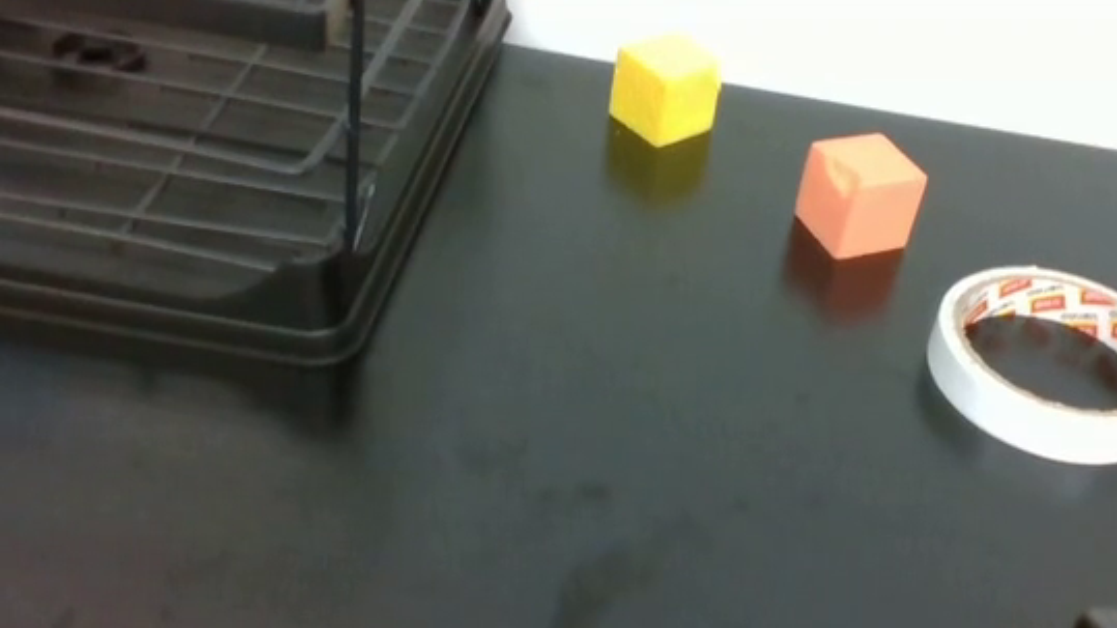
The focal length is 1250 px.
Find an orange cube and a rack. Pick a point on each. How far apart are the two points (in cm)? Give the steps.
Orange cube: at (858, 202), depth ≈ 53.7 cm
Rack: at (237, 100), depth ≈ 55.1 cm
Difference across the image ≈ 27.3 cm
Depth difference = 55.1 - 53.7 = 1.4 cm
Straight-line distance = √(difference across the image² + depth difference²) = √(27.3² + 1.4²) = 27.3 cm
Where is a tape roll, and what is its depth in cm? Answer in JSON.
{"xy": [1062, 432], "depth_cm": 47.4}
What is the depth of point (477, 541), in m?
0.40
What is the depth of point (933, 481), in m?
0.45
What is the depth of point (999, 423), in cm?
47.9
